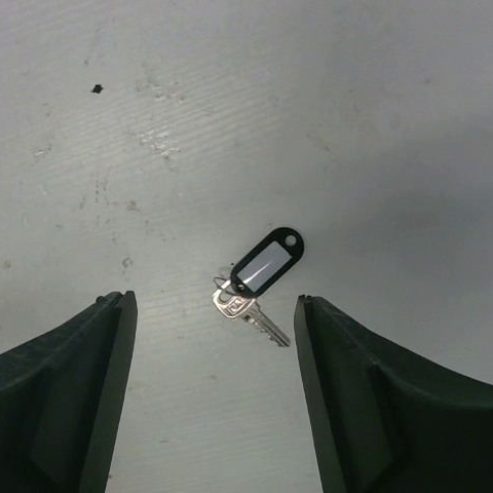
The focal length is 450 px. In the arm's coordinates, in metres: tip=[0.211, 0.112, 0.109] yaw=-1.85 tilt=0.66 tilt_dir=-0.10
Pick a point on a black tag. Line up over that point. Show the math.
Black tag: pixel (265, 263)
Going straight down, the gripper lands at: (242, 236)
Error right in the picture ≈ 0.014 m
Error up in the picture ≈ -0.015 m
Picture right, in the arm's axes = (cos(yaw), sin(yaw)) = (cos(-1.85), sin(-1.85)) = (-0.276, -0.961)
Picture up, in the arm's axes = (-sin(yaw), cos(yaw)) = (0.961, -0.276)
Move = error right × picture right + error up × picture up = 0.014 × (-0.276, -0.961) + (-0.015) × (0.961, -0.276) = (-0.018, -0.009) m
Goal = tip + move = (0.211, 0.112) + (-0.018, -0.009) = (0.193, 0.103) m
Distance to move = √((-0.018)² + (-0.009)²) = 0.02012 m
Lined up before moving (within 0.02 m)? 0.02012 ≥ 0.02, so no
